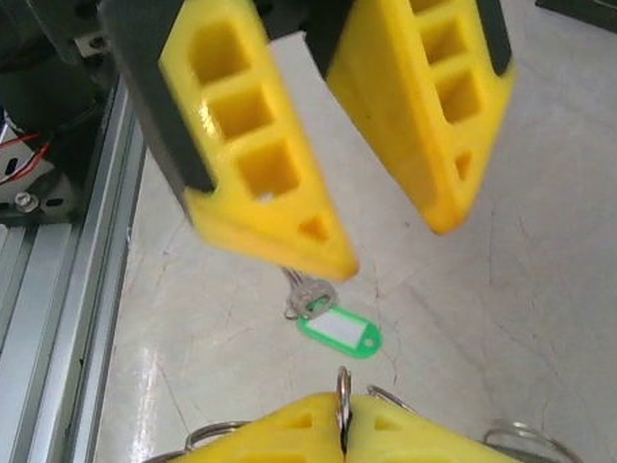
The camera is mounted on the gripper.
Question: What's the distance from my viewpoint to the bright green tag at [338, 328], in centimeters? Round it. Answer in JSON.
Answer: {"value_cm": 29}

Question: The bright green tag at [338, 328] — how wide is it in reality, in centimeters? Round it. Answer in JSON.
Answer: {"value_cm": 2}

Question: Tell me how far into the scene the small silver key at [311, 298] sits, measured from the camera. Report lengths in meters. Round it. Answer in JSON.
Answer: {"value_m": 0.30}

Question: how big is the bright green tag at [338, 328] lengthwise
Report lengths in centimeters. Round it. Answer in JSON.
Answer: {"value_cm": 4}

